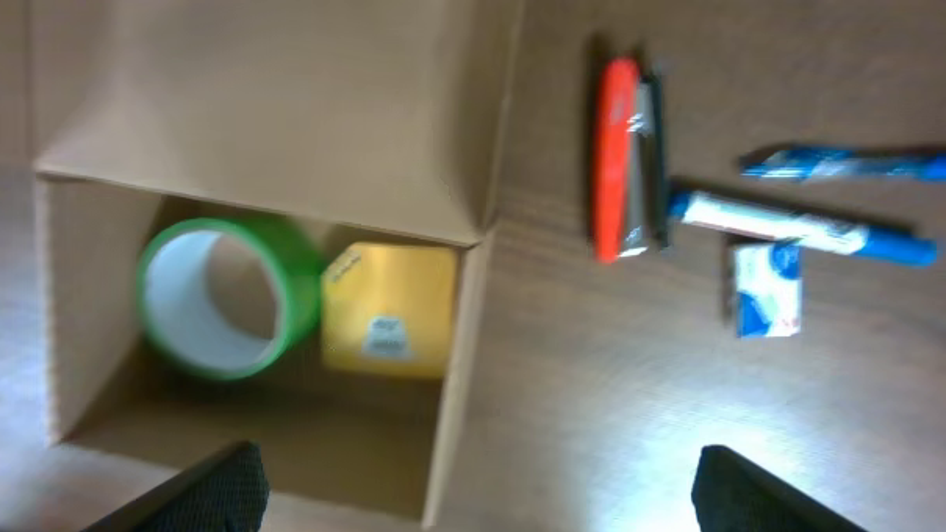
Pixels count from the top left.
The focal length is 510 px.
What's the straight-line gap from fingertip to the hollow green tape roll at (x=221, y=352)?
A: 53.3 cm
B: 111.1 cm
C: 231.7 cm
D: 25.5 cm
-> D: 25.5 cm
The blue pen at (x=773, y=224) sits on which side of the fingers, left or right?
A: right
B: left
-> A: right
In the direction the gripper is pointing, how far off is the blue pen at (x=773, y=224)?
A: 9.2 cm
B: 38.4 cm
C: 4.5 cm
D: 18.8 cm
-> D: 18.8 cm
